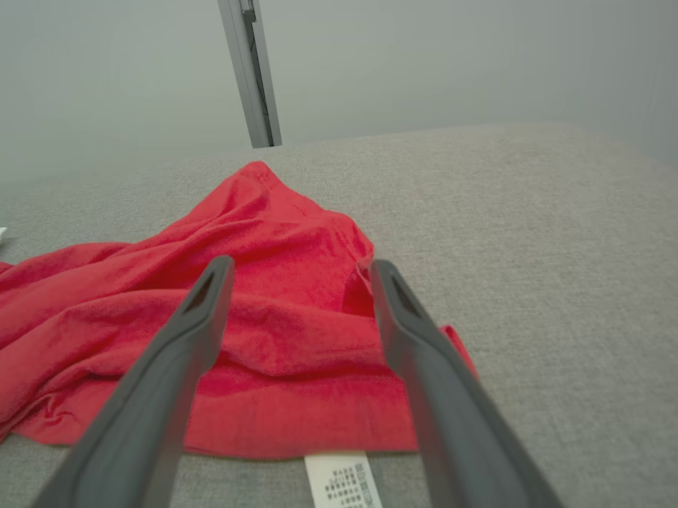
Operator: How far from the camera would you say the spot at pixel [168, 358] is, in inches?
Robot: The camera is 2.6 inches from the spot at pixel [168, 358].
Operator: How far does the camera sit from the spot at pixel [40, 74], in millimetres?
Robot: Looks like 580 millimetres.
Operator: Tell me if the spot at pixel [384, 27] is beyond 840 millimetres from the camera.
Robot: No
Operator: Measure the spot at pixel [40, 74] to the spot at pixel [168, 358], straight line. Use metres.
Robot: My estimate is 0.816 metres.
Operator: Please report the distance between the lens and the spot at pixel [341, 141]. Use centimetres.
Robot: About 40.5 centimetres.
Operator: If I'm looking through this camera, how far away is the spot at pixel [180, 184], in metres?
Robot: Around 0.334 metres.
